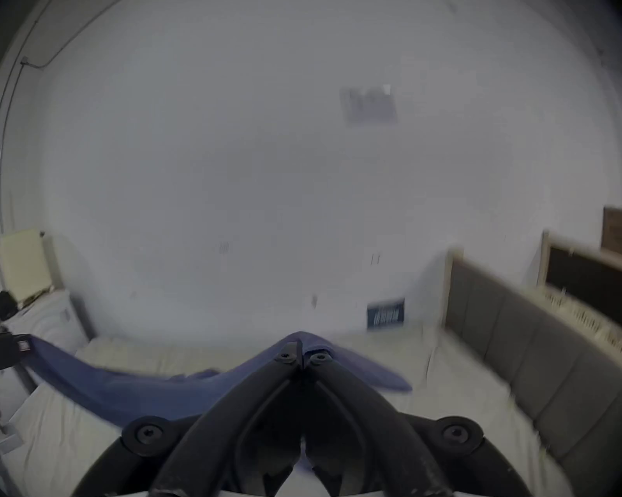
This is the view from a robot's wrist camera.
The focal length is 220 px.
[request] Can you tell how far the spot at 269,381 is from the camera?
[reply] 7.4 cm
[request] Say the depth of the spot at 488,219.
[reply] 82.2 cm
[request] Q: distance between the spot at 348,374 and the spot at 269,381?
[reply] 3.1 cm
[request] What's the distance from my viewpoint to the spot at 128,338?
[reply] 92.2 cm
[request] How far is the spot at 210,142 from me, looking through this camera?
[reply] 75.5 cm
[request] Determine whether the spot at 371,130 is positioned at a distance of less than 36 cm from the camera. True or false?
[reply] false
